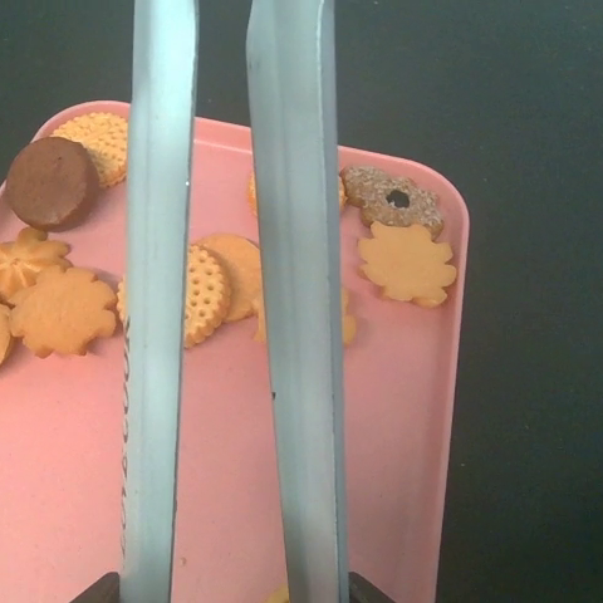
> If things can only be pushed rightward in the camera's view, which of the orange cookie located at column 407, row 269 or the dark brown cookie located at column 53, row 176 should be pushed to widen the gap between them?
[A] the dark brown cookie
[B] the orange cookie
[B] the orange cookie
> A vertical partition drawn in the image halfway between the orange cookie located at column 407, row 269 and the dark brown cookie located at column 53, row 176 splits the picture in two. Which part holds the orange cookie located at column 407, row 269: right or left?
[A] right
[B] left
[A] right
